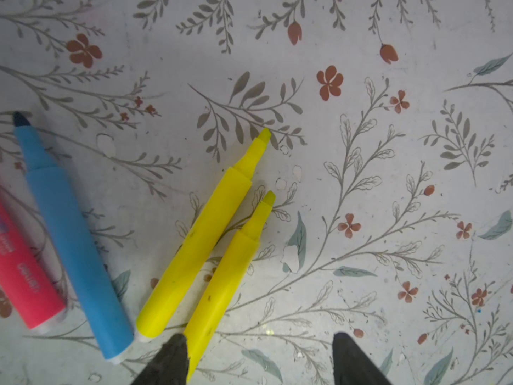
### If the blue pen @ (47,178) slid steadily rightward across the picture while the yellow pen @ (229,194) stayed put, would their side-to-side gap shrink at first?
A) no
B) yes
B) yes

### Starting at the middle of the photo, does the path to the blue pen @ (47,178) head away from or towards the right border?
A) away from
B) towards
A) away from

